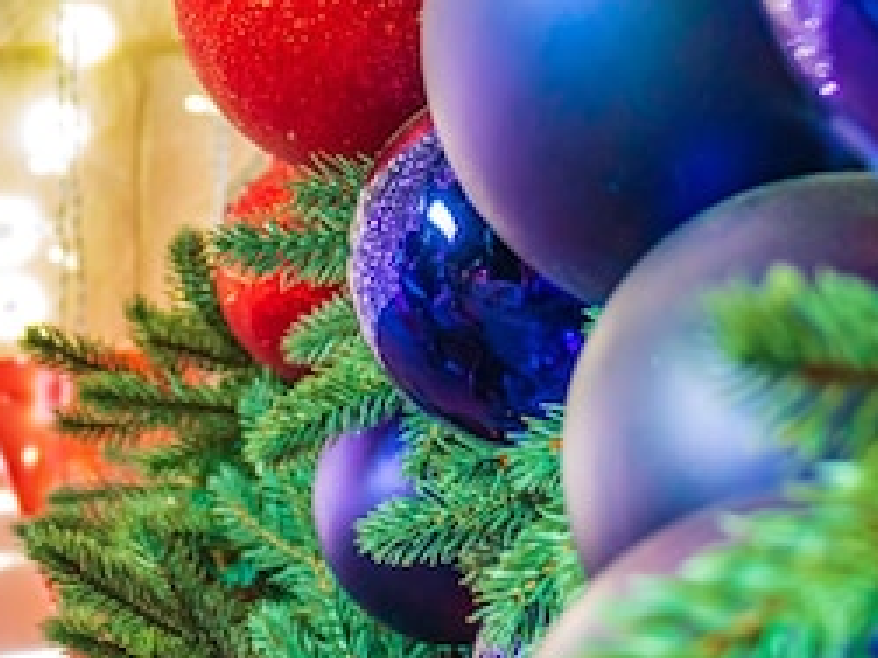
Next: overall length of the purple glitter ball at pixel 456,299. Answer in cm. 7.8
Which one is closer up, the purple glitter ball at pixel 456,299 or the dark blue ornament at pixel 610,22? dark blue ornament
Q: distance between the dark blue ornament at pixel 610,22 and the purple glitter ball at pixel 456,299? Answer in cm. 14.9
